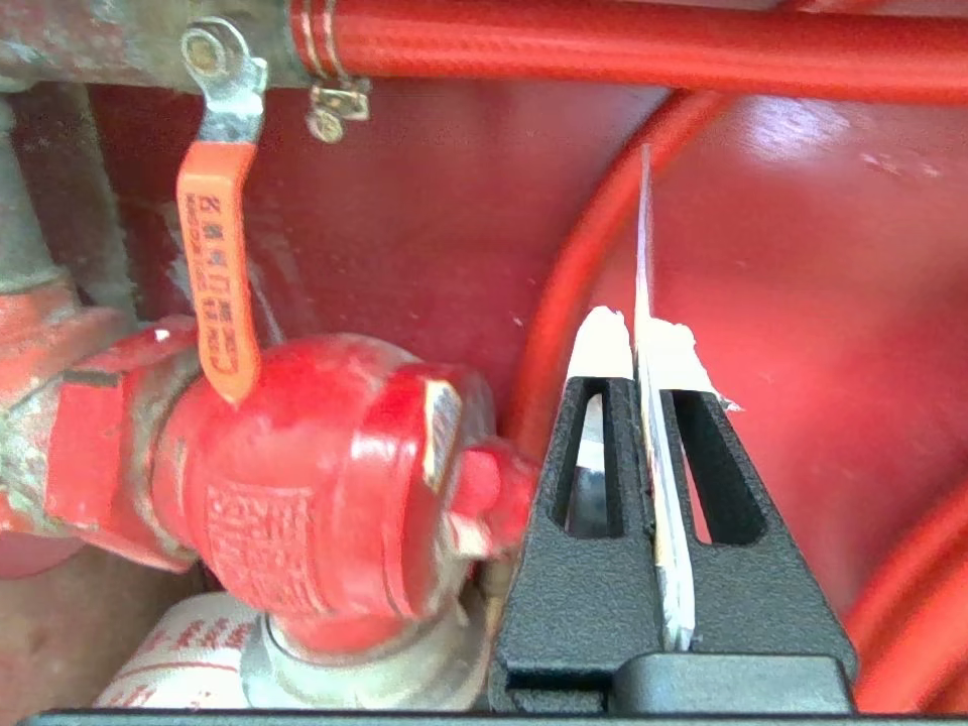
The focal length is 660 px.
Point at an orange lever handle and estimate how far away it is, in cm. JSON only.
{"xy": [217, 162], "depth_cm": 16.6}
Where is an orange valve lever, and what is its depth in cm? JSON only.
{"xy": [231, 74], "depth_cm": 16.7}
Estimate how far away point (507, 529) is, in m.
0.22
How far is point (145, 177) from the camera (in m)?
0.30
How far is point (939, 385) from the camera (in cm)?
26.5
